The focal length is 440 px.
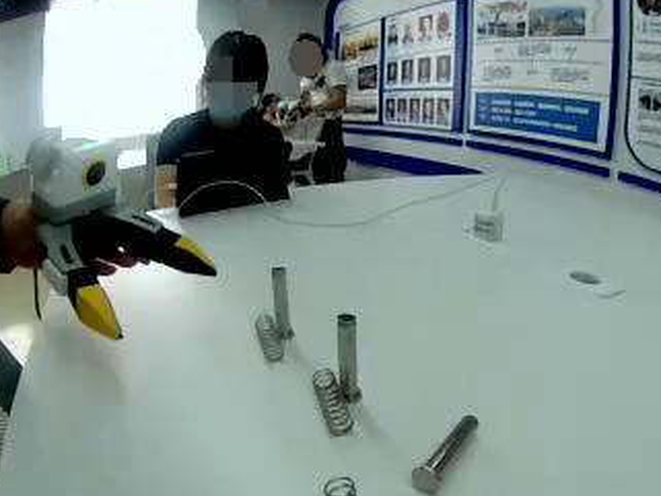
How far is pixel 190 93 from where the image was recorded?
4.365 m

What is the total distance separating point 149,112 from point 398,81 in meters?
2.570

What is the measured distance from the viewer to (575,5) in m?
1.926

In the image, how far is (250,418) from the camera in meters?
0.252

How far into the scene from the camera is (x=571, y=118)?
2.157 m

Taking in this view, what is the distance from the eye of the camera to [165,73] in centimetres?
418.1

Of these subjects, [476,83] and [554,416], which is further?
[476,83]

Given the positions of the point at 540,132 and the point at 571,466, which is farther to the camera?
the point at 540,132

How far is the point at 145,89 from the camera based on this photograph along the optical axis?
4.133 m

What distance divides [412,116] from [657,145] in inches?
85.81

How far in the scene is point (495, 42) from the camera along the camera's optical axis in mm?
2568

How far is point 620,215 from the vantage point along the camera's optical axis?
32.60 inches

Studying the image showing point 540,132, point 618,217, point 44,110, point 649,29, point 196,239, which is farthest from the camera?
point 44,110

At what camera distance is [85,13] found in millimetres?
3570

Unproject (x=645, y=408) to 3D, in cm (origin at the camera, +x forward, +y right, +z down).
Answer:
(22.8, 21.8, 10.5)

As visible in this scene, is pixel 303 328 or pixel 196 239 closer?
pixel 303 328

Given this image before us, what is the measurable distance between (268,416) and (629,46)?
243.1 cm

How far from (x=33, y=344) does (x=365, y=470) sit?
348mm

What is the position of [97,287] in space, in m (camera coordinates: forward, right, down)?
(0.278, -0.167, 0.021)

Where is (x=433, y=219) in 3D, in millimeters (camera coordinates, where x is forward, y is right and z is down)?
(711, 170, -50)

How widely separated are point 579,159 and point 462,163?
1061 mm

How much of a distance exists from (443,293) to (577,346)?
14.8cm

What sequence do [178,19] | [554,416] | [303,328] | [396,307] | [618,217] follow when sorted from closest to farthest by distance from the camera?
[554,416] → [303,328] → [396,307] → [618,217] → [178,19]
